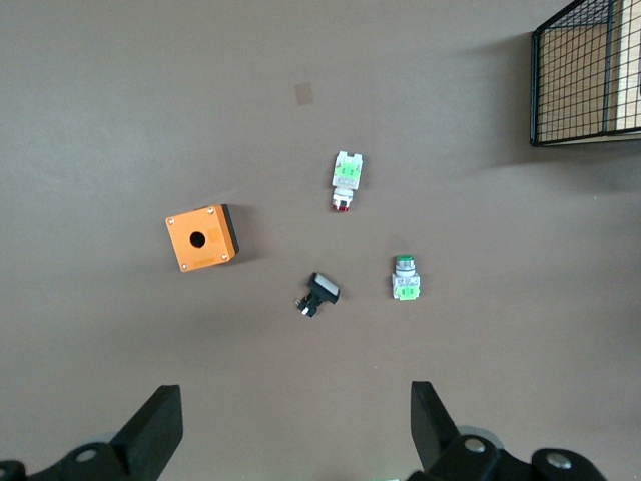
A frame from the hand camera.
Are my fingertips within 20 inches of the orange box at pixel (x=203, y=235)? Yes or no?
yes

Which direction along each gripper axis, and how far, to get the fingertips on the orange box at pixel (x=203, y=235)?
left: 6.1 inches, then up: 1.7 inches, then forward: 14.6 inches

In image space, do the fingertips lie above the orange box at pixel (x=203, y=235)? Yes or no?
no

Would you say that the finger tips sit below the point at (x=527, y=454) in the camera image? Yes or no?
no

